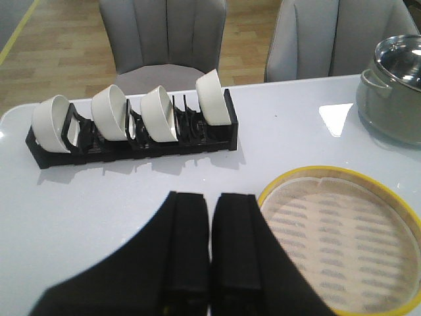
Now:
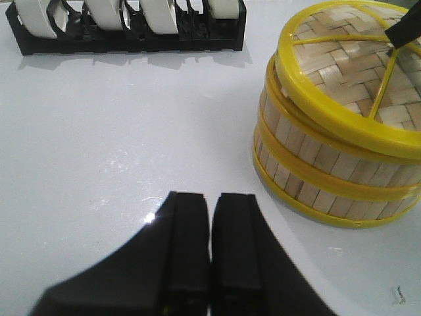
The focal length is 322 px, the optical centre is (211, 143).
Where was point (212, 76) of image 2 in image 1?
[210, 181]
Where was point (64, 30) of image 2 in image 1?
[75, 144]
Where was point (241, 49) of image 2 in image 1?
[235, 149]
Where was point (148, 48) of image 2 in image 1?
[152, 154]
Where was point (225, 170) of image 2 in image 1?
hidden
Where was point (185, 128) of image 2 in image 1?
hidden
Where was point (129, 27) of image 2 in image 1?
[133, 136]
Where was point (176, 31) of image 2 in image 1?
[175, 139]
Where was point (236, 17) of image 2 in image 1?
[229, 124]
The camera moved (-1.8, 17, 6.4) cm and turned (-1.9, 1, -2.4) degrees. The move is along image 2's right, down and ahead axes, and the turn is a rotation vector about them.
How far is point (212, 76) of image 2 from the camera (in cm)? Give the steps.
In image 1: (210, 181)
Lens distortion: small
Corrected for the turn = (210, 181) rotated by (1.9, -1, 2.4) degrees = (203, 170)
Shift in y = 170 − 76 = 94 px
Pixels from centre = 170 − 143 = 27 px
Depth = (focal length × move down − pixels from centre × move ahead) ÷ shift = (322 × 17 − 27 × 6.4) ÷ 94 = (5474 − 172.8) ÷ 94 = 5301.2 ÷ 94 = 56.4 cm
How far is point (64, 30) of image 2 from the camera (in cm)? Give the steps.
In image 1: (75, 144)
Lens distortion: small
Corrected for the turn = (75, 144) rotated by (1.9, -1, 2.4) degrees = (69, 127)
Shift in y = 127 − 30 = 97 px
Pixels from centre = 127 − 143 = -16 px
Depth = (focal length × move down − pixels from centre × move ahead) ÷ shift = (322 × 17 − (-16) × 6.4) ÷ 97 = (5474 − (-102.4)) ÷ 97 = 5576.4 ÷ 97 = 57.5 cm
